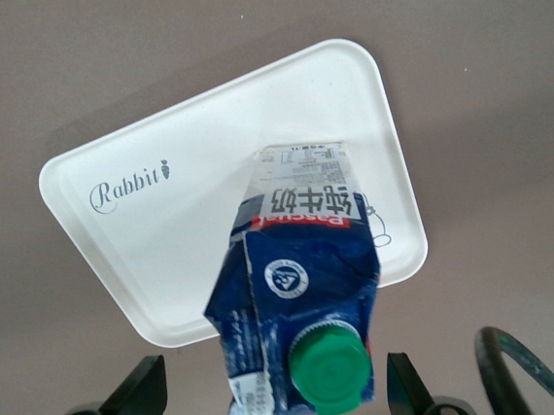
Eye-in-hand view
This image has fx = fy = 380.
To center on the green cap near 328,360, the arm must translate right.
